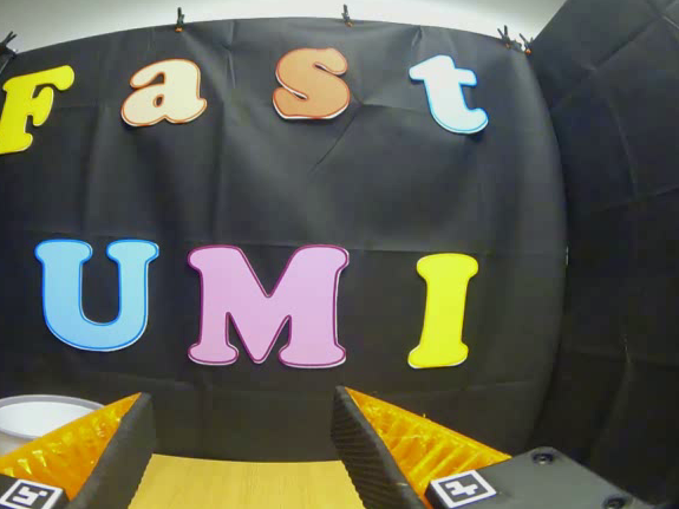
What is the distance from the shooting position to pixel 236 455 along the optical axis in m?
0.517

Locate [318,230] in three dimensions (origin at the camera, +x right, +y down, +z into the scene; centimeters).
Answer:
(-3.2, -4.1, 57.7)

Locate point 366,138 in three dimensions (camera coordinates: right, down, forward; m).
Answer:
(0.054, -0.217, 0.612)

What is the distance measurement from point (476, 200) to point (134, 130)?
615 millimetres

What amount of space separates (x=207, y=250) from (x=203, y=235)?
0.096 feet

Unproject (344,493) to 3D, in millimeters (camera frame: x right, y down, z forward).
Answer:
(34, 368, 427)

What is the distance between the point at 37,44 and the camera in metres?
0.599

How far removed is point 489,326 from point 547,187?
316 mm

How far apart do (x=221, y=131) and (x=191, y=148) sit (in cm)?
5.9

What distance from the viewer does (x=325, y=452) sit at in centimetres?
53.7

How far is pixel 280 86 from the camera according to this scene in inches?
23.82

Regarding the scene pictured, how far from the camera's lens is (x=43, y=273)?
1.667 feet

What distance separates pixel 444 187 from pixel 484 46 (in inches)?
16.81

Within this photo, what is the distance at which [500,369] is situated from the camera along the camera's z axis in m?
0.592

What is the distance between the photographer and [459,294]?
23.44 inches

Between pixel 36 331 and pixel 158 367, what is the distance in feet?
0.832

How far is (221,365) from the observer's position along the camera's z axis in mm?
531

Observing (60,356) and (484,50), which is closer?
(60,356)

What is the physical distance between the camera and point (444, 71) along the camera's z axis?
66.0 cm
